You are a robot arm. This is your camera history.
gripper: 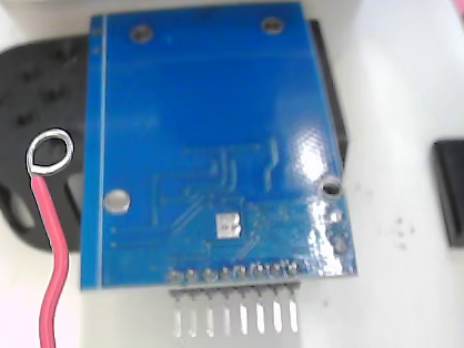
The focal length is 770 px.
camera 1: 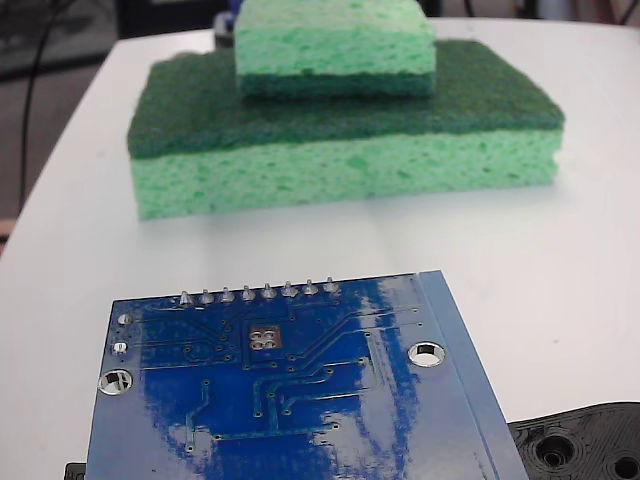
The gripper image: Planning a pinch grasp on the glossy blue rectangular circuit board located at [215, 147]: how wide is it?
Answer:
8.7 cm
